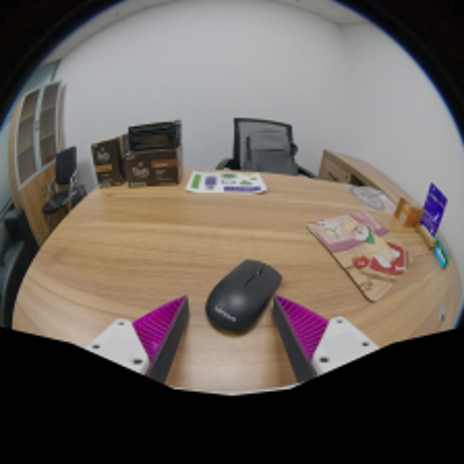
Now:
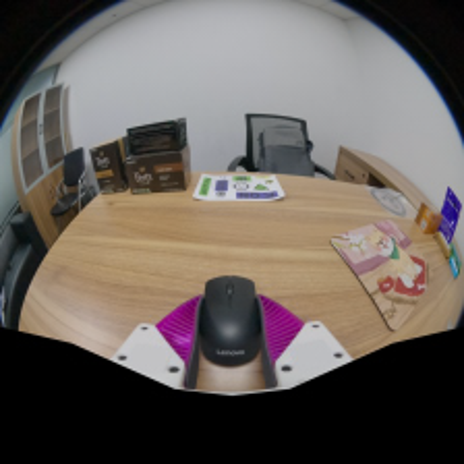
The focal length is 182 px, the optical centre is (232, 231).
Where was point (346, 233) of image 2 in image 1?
[322, 220]
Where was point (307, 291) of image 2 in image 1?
[286, 262]
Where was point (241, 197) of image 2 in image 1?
[228, 190]
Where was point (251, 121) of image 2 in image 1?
[239, 125]
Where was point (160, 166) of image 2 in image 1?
[157, 162]
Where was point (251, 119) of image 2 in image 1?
[239, 123]
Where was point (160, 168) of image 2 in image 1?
[157, 164]
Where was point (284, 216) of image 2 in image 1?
[266, 206]
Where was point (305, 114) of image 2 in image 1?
[291, 119]
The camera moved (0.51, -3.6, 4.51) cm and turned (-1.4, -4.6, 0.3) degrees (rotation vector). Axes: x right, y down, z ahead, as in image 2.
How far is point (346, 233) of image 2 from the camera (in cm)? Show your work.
Match in image 1: (322, 220)
Lens distortion: too large to triangulate
Depth by eye ~ 29.3 cm
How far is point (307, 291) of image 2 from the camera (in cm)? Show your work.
Match in image 1: (286, 262)
Lens distortion: too large to triangulate
Depth by eye ~ 20.8 cm
